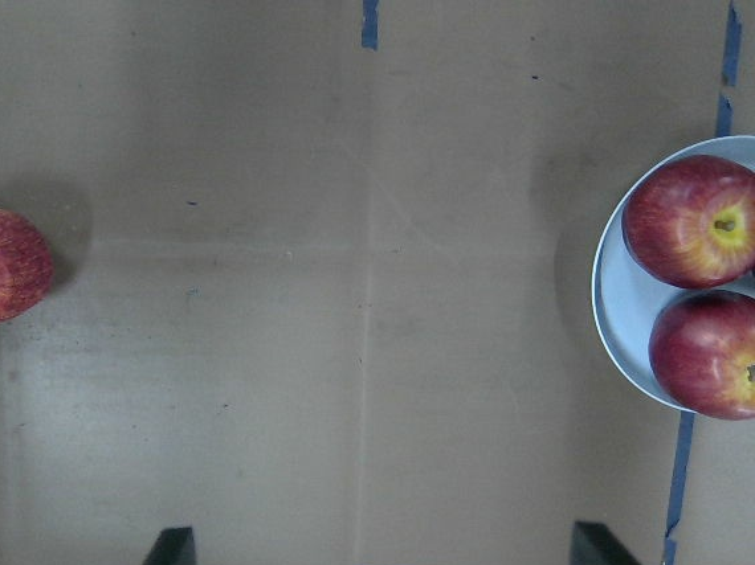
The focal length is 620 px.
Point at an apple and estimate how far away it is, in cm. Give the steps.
Pixel: (689, 218)
Edge pixels: (688, 156), (688, 287)
Size in pixels = 287 − 156 = 131 px
Actual size ≈ 7.6 cm
Depth = focal length × actual size ÷ size in pixels = 620 × 7.6 ÷ 131 = 36.0 cm
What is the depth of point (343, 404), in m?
0.432
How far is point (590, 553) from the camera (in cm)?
13.3
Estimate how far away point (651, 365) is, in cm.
40.7
